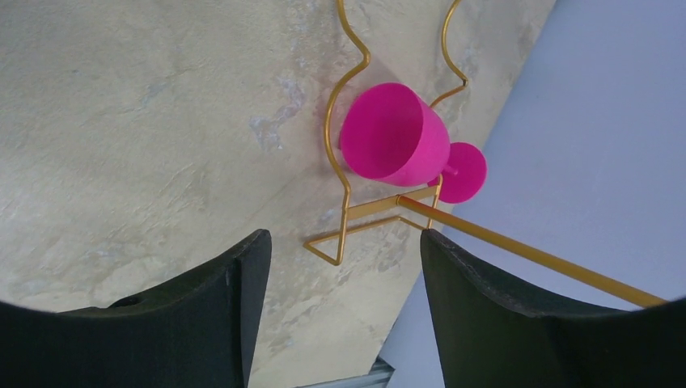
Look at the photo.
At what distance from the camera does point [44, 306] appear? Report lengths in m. 0.205 meters
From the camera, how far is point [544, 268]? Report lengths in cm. 49.2 centimeters
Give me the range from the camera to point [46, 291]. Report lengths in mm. 203 millimeters
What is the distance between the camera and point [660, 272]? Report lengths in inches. 16.5 inches
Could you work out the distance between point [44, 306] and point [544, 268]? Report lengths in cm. 53.8 centimeters
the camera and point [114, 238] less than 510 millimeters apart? Yes
